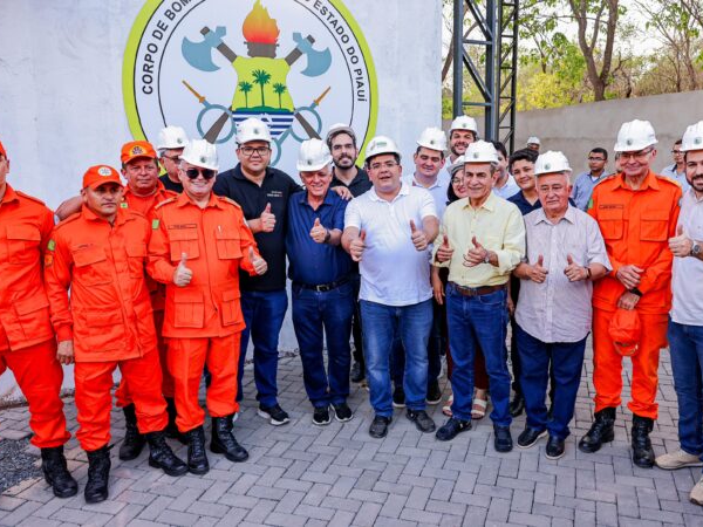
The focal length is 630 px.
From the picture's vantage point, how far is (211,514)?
3.61m

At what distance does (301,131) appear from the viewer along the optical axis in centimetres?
605

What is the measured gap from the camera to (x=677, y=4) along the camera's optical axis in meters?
15.7

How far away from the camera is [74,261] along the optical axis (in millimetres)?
3717

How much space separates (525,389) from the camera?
419 cm

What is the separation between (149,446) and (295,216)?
5.94 feet

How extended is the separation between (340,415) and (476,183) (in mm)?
2056

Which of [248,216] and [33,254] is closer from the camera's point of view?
[33,254]

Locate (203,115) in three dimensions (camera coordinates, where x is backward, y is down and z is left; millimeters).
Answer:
(-5701, -1315, 1308)

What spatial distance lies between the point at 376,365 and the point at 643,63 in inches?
716

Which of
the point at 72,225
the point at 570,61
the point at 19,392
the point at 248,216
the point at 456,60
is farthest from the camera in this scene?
the point at 570,61

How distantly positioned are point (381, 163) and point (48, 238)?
6.82ft

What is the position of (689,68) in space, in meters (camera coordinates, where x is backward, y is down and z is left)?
(-16.55, -5.31, -9.18)

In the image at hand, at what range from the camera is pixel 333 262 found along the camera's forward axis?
14.7 ft

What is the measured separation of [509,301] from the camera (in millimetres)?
4397

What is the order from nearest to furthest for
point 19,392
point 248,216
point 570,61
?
point 248,216 → point 19,392 → point 570,61

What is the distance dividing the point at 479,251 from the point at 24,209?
2642mm

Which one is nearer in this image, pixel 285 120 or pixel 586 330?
pixel 586 330

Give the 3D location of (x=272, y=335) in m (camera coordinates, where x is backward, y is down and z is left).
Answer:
(-4.69, 0.53, 0.58)

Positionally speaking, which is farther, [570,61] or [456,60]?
[570,61]

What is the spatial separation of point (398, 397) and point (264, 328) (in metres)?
1.25

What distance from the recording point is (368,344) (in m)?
4.48

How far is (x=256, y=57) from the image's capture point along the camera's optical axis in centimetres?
582
